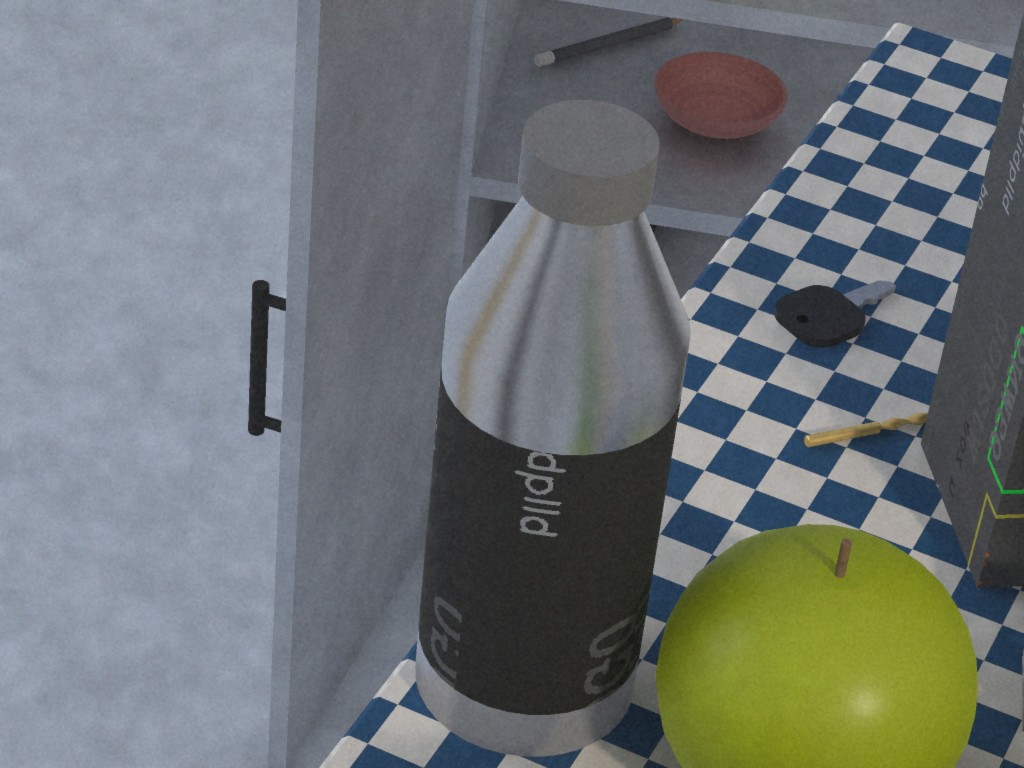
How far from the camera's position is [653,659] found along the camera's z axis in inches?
27.30

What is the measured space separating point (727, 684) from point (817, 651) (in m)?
0.022

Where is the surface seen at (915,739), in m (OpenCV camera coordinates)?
(0.093, 0.082, 0.610)

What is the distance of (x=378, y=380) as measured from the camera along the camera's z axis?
72.93 inches

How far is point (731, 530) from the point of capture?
0.735m

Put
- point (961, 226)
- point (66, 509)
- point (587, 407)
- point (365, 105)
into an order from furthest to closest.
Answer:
point (66, 509) > point (365, 105) > point (961, 226) > point (587, 407)

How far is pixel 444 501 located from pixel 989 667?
0.166 metres

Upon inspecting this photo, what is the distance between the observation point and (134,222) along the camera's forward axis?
2426 mm

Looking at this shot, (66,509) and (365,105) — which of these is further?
(66,509)

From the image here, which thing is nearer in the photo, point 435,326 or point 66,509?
point 435,326

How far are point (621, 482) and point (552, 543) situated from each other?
2.2 cm

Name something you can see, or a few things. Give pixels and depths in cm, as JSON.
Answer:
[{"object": "bottle", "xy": [553, 446], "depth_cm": 59.9}]

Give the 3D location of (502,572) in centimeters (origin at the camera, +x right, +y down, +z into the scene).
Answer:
(-0.2, 4.4, 62.6)

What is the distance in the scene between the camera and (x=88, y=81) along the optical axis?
2599 mm

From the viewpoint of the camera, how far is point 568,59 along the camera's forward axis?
79.97 inches

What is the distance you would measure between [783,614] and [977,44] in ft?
3.999

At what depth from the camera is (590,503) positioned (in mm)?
611

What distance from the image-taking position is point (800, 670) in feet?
1.986
